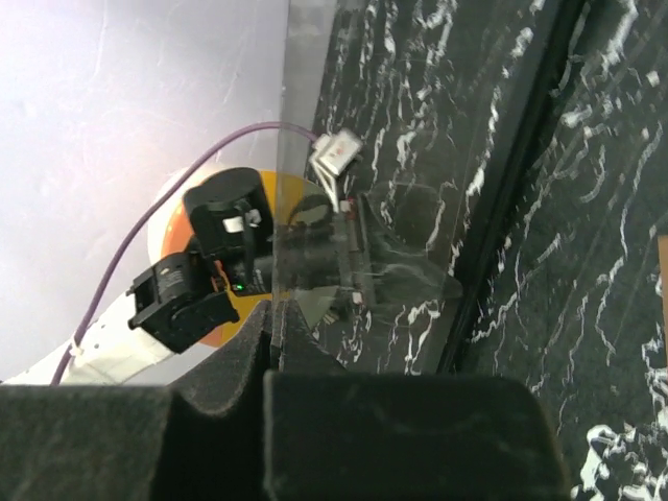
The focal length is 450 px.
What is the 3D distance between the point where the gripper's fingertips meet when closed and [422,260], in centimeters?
26.4

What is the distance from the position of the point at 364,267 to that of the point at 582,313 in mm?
166

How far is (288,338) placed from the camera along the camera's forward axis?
0.103 m

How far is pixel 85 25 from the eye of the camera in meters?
0.589

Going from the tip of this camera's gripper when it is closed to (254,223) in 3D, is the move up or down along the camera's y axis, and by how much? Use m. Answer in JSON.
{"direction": "up", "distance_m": 0.041}

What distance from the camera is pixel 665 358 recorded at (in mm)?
301

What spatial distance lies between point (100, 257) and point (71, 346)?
0.349m

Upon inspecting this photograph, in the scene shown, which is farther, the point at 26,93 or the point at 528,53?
the point at 26,93

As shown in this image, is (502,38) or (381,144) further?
(381,144)

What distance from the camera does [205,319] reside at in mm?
391

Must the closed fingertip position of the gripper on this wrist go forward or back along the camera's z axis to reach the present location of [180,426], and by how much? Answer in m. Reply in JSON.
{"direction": "back", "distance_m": 0.110}

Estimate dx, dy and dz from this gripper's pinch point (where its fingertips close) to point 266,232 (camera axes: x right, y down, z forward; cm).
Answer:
(-3.8, -3.5, 23.5)

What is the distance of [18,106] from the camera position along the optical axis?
58.7 centimetres

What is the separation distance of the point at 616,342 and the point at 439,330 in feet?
0.568

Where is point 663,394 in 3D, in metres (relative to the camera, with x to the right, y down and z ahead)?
(0.208, 0.091, 0.300)

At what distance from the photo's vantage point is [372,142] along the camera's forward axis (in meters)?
0.597

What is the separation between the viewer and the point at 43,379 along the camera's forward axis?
0.389 metres

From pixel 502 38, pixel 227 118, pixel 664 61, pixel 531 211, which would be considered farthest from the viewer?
pixel 227 118

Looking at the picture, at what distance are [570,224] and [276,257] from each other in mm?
237

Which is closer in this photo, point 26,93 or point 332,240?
point 332,240

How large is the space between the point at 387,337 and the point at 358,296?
7.26 inches

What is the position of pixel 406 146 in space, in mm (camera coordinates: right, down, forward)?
(83, -120, 534)

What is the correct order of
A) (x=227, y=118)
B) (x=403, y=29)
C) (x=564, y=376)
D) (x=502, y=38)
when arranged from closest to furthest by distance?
(x=564, y=376)
(x=502, y=38)
(x=403, y=29)
(x=227, y=118)

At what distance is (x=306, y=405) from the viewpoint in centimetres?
3.2

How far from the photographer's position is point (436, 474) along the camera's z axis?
0.030 metres

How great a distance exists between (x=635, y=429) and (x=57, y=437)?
374mm

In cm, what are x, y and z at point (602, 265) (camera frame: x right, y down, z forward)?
(19.1, 1.1, 33.7)
